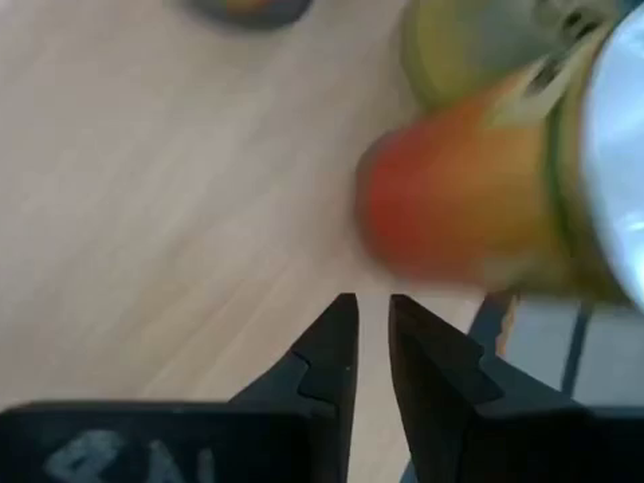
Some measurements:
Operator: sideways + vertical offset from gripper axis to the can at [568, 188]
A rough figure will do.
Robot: Slide 0.04 m to the right and 0.04 m up.
